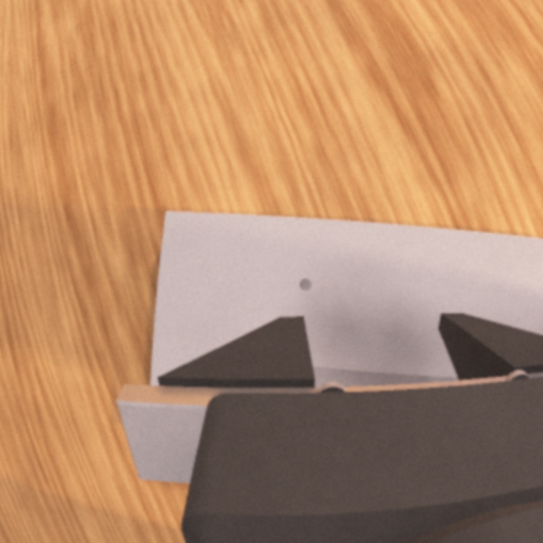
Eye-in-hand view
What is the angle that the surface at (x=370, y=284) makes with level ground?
About 0°
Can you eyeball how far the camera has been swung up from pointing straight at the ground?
About 11°
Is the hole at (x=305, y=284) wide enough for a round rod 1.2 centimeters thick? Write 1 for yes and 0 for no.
0
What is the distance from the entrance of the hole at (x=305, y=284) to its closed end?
About 0.5 centimeters
